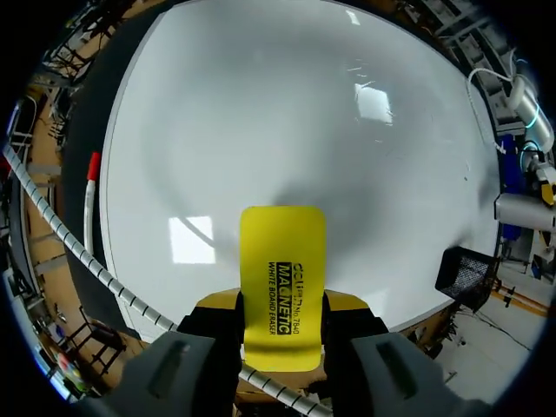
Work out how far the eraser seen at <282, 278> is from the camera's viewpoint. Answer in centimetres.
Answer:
about 8.8 centimetres
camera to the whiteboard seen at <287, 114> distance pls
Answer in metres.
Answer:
about 0.162 metres
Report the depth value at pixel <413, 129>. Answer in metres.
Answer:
about 0.180 metres
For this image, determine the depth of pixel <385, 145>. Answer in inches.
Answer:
about 7.0 inches
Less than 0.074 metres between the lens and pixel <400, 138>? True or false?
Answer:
false
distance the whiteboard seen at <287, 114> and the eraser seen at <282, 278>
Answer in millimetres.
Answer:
about 150 millimetres
